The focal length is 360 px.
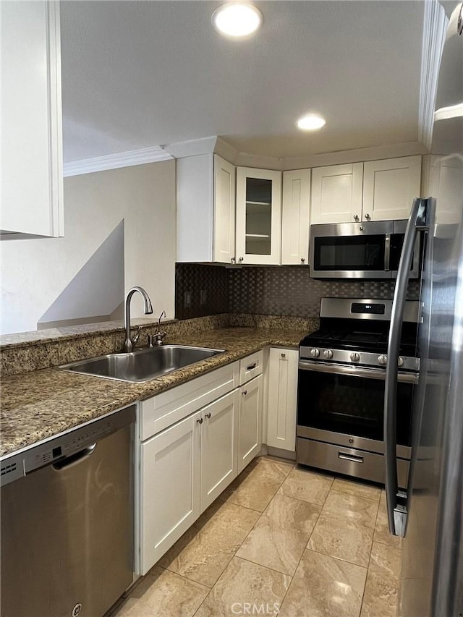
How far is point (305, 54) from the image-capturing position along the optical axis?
1527mm

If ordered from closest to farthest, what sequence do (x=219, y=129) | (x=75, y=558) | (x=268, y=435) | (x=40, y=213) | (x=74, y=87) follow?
(x=40, y=213) → (x=75, y=558) → (x=74, y=87) → (x=219, y=129) → (x=268, y=435)

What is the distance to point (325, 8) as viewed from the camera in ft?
4.17

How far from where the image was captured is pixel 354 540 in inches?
74.5

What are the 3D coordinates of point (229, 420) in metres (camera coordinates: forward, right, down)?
(2.21, -0.01, 0.68)

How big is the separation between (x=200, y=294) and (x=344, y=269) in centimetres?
117

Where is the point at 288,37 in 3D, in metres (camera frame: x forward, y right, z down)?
(1.42, 0.22, -1.06)

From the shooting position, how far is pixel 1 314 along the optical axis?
12.0 ft

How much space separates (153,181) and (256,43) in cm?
150

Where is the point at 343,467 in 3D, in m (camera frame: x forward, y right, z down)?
(2.46, 0.76, 1.08)

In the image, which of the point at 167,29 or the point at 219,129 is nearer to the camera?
the point at 167,29

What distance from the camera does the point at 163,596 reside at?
5.06 feet

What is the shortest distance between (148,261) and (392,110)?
1.89m

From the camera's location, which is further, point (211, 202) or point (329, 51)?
point (211, 202)

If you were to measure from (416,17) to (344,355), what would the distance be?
1.74 metres

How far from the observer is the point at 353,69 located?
5.31 ft

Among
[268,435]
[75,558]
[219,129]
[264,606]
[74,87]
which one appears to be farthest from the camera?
[268,435]

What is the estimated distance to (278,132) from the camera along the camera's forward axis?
2.34 metres

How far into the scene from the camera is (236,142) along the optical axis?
254 cm

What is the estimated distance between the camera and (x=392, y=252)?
247 centimetres

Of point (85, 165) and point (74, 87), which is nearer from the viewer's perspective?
point (74, 87)

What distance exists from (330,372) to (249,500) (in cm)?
96

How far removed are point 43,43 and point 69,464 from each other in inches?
48.9
